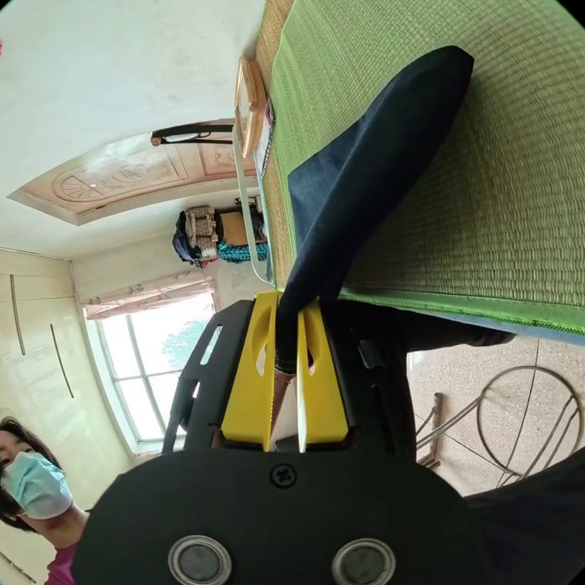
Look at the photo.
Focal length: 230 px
### What's the camera's distance to pixel <418, 361>? A rough figure will do.
4 feet

### Which is farther out, pixel <128, 267> or pixel <144, 126>?
A) pixel <128, 267> B) pixel <144, 126>
A

### Is pixel <178, 237> farther from the camera than pixel <225, 280>?
A) No B) Yes
A

### Tell me the distance from the camera to pixel <207, 250>.
A) 6 feet B) 13 feet C) 9 feet D) 4 feet
C

### Give the depth of pixel <237, 237> relative to the camera.
A) 1 foot B) 9 feet C) 5 feet D) 3 feet
B

### Length of the straight line joining pixel <225, 280> and pixel <178, 237>?
A) 4 feet B) 2 feet C) 3 feet D) 6 feet
A

